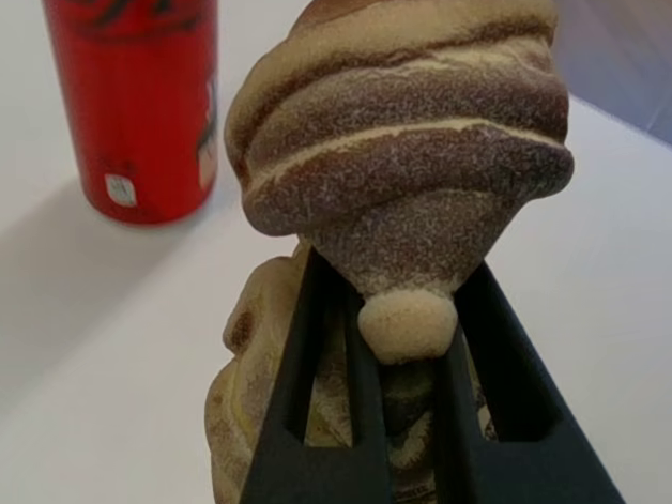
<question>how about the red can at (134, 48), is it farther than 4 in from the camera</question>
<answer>Yes</answer>
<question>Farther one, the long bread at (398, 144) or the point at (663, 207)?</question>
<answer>point at (663, 207)</answer>
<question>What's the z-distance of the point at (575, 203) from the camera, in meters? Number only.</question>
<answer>0.33</answer>
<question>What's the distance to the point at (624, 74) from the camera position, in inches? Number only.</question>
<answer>63</answer>
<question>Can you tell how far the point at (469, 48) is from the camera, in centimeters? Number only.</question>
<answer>10</answer>
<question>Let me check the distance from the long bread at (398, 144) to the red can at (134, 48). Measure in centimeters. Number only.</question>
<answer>15</answer>
